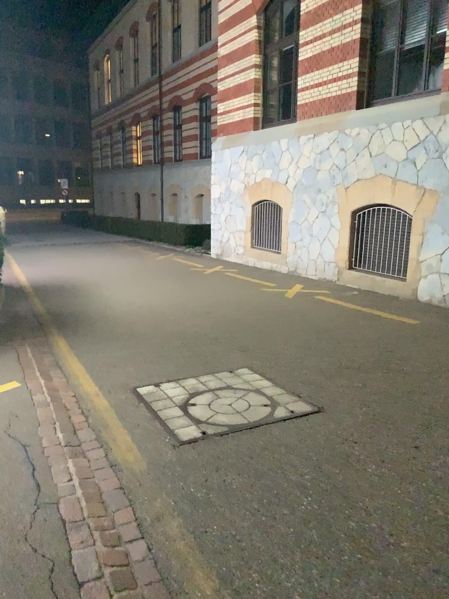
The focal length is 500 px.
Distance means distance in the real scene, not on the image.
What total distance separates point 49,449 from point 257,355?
225cm

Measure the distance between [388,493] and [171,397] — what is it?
1.78 m

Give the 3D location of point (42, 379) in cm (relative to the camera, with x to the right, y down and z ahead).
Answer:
(-153, 73, 422)

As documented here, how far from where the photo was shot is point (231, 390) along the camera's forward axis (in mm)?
3936

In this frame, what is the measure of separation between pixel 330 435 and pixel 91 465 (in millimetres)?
1480

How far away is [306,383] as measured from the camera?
4074 millimetres

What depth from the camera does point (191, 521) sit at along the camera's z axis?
7.80 ft

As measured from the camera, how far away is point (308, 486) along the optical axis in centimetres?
265

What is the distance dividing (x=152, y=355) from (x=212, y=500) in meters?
2.37

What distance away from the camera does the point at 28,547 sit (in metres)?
2.18

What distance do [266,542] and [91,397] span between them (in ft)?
6.77

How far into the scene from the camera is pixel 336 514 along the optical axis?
7.92 feet

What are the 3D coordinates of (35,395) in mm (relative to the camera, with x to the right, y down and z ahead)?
(-1450, 788, 3846)

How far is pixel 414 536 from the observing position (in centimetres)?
226

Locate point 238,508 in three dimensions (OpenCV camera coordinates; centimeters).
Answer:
(7, 106, 248)

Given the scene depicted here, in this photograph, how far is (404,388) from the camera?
3.97 metres

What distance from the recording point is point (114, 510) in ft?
8.00
